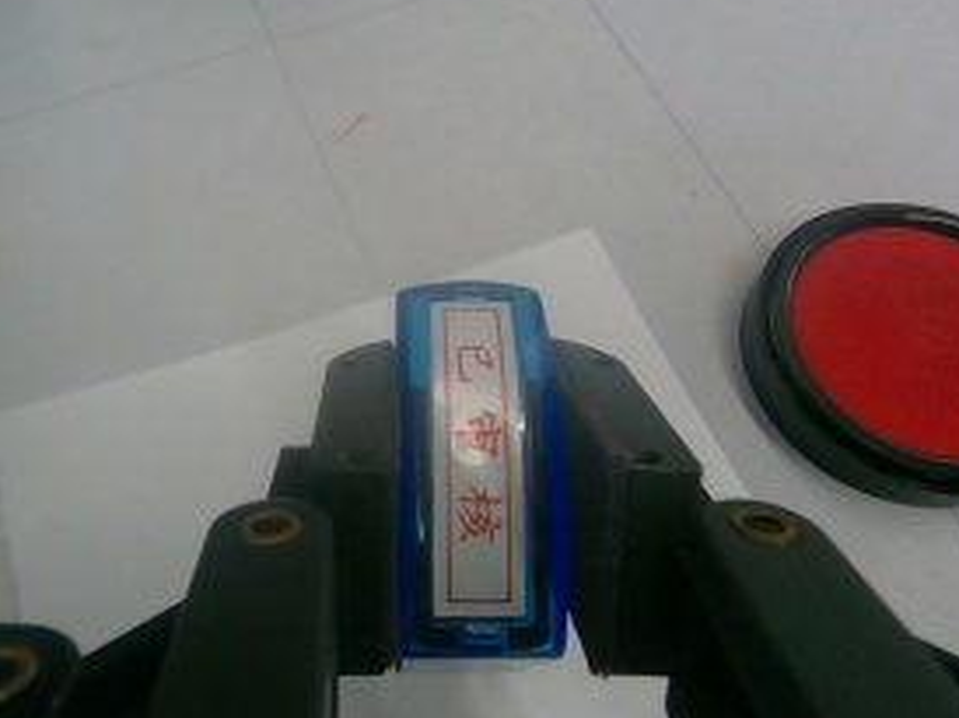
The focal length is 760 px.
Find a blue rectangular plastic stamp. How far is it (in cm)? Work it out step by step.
Position in the image: (481, 509)
Edges: (479, 284), (483, 656)
Apparent size = √((483 - 479)² + (656 - 284)²) = 372 px
Actual size ≈ 4.7 cm
Depth = focal length × actual size / apparent size = 760 × 4.7 / 372 = 9.6 cm
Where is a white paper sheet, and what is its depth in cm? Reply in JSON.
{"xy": [127, 460], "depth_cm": 16.8}
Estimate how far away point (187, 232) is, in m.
0.19
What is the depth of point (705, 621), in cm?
6.9
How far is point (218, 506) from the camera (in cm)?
16.3
